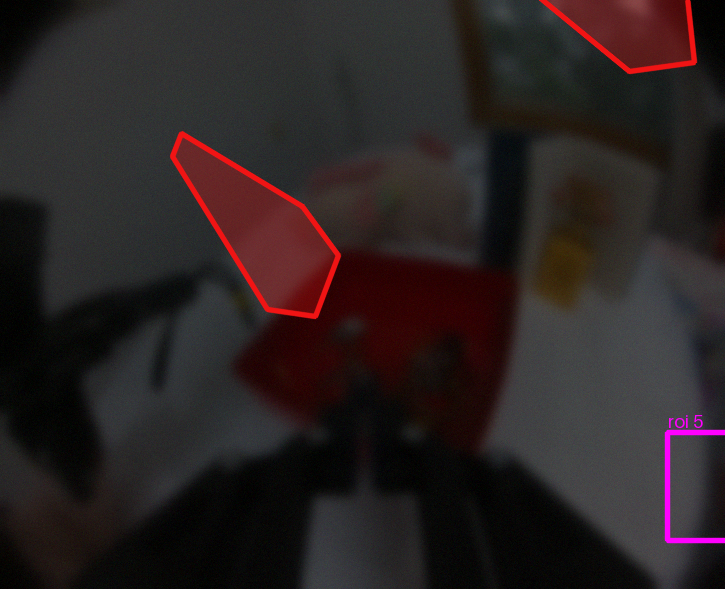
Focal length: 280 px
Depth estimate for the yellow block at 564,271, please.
It's 0.283 metres away.

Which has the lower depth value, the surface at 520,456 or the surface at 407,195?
The surface at 520,456 is in front.

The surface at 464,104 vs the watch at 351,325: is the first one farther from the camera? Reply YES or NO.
YES

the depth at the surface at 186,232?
Estimated at 1.027 metres.

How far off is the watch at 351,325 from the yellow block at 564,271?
0.286 metres

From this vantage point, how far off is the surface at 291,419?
Around 0.256 metres.

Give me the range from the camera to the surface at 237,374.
Its depth is about 0.259 metres.

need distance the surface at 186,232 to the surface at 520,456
That's roughly 1.329 metres.

